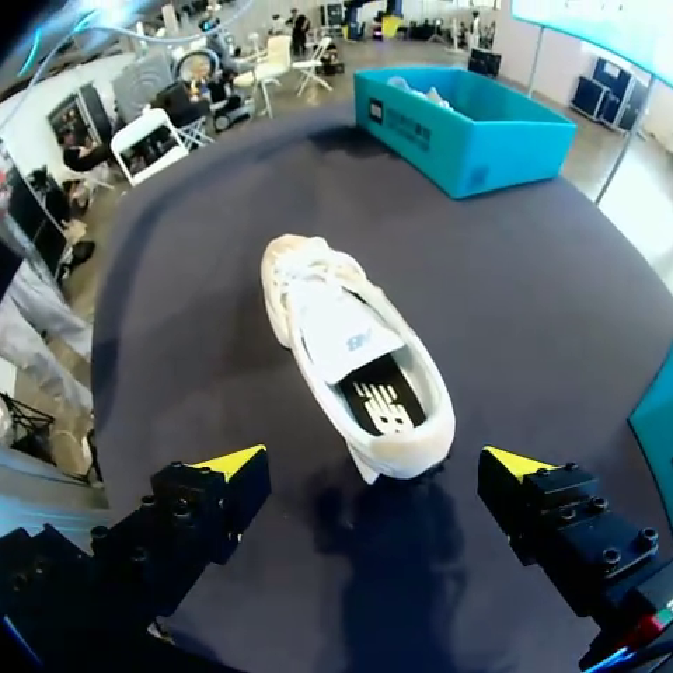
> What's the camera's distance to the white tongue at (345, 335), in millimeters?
215 millimeters
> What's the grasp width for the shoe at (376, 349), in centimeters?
8.5 centimeters
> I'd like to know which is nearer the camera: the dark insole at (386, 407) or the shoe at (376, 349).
the shoe
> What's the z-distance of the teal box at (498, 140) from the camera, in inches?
13.1 inches
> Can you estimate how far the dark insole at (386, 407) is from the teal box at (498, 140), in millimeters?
403 millimeters
